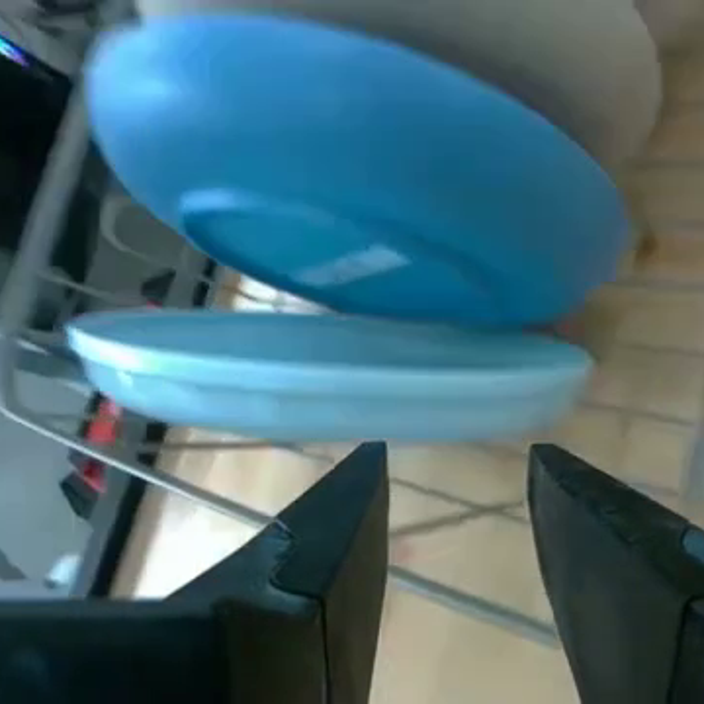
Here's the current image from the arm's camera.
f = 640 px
So if I just push forward from here, do I pass within 2 centimetres of the light blue plate located at <286, 378>? Answer: Nope
How far must the end effector move forward until its tips are level with the light blue plate located at <286, 378>? Give it in centimetres. Number only. Answer: 4.5
